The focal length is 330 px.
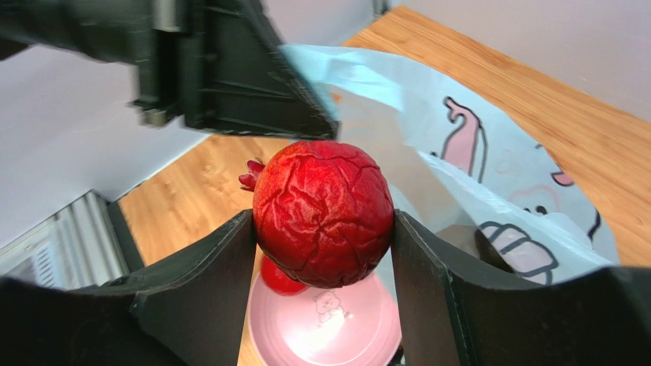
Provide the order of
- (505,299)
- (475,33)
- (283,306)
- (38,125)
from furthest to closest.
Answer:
(475,33)
(38,125)
(283,306)
(505,299)

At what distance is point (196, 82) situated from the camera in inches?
6.47

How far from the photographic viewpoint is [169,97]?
16.7cm

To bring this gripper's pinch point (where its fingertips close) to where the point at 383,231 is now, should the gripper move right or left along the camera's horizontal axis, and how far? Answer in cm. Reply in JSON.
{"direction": "right", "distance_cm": 2.4}

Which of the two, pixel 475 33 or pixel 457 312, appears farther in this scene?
pixel 475 33

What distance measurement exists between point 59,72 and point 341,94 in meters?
0.507

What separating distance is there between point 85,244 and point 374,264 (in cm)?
61.6

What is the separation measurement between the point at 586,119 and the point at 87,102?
78.0 centimetres

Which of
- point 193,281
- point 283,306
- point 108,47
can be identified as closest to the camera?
point 193,281

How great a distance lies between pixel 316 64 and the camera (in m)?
0.177

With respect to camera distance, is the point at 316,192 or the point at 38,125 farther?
the point at 38,125

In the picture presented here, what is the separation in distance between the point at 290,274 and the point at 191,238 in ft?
1.472

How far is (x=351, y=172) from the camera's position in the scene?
0.408 ft

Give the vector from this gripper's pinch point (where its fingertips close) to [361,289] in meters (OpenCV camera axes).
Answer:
(0.053, 0.124, 0.280)

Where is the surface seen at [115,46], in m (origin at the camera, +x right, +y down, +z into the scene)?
(-0.101, -0.066, 0.159)

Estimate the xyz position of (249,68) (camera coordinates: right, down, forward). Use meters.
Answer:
(-0.037, -0.059, 0.172)

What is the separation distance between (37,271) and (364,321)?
55.4 centimetres

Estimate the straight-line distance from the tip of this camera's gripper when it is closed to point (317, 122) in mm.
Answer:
65

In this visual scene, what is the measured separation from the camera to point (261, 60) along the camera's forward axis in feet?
0.557

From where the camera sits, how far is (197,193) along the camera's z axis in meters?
0.570

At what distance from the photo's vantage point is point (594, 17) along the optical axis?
438 millimetres

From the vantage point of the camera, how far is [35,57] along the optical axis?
0.455m

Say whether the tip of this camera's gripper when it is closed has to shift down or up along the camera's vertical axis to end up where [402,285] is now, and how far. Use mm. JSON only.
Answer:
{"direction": "down", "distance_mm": 20}

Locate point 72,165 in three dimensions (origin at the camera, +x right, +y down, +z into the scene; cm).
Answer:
(-44.2, -2.9, 57.8)

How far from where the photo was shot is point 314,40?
682 millimetres

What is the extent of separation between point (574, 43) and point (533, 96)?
86 millimetres

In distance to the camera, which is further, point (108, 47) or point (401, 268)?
point (108, 47)
